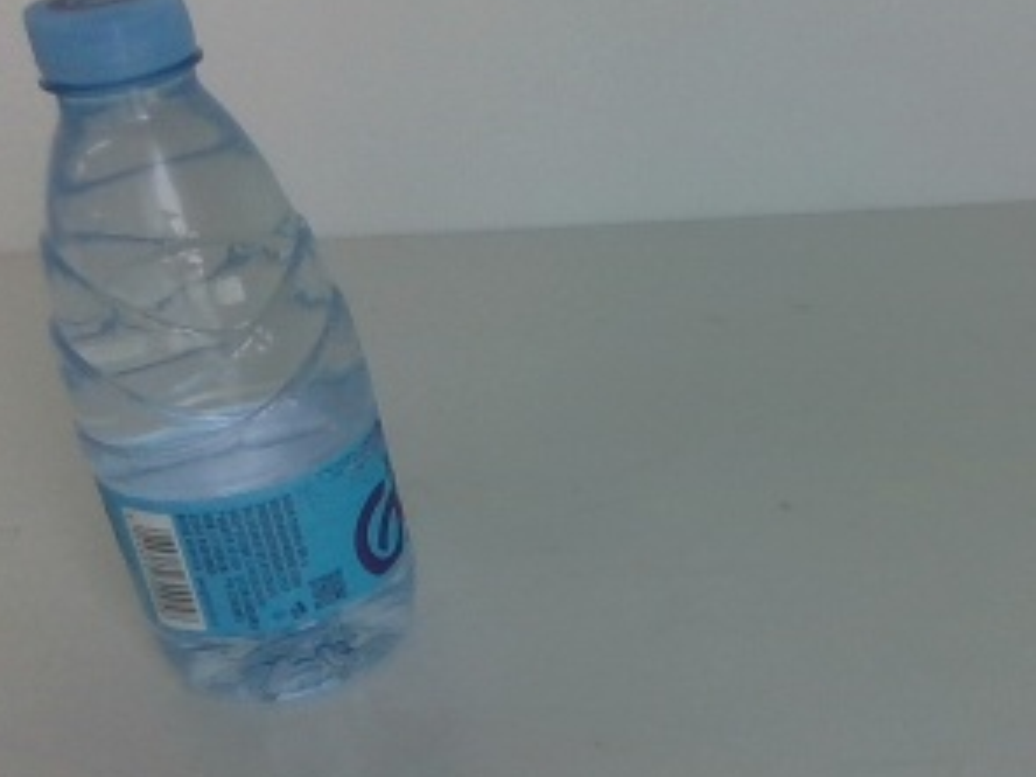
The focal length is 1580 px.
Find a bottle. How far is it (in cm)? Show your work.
Position in the image: (208, 337)
Edges: (65, 376), (342, 300)
Size in pixels = √((342 - 65)² + (376 - 300)²) = 287 px
Actual size ≈ 6.2 cm
Depth = focal length · actual size / size in pixels = 1580 · 6.2 / 287 = 34.1 cm
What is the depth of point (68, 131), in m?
0.325
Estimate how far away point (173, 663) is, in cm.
38.6
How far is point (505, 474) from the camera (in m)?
0.481
